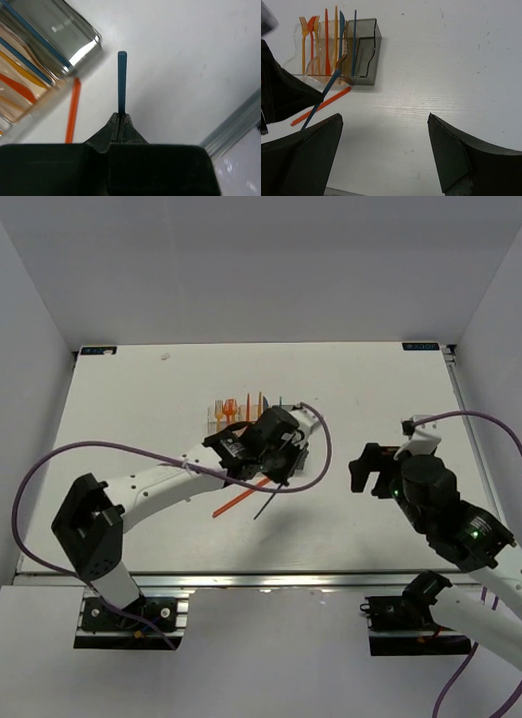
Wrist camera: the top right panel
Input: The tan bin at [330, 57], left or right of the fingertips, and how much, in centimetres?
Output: Just about 16.4 cm left.
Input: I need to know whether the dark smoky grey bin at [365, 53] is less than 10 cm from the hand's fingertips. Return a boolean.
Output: false
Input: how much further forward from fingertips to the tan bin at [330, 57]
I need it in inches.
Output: 11.3 in more.
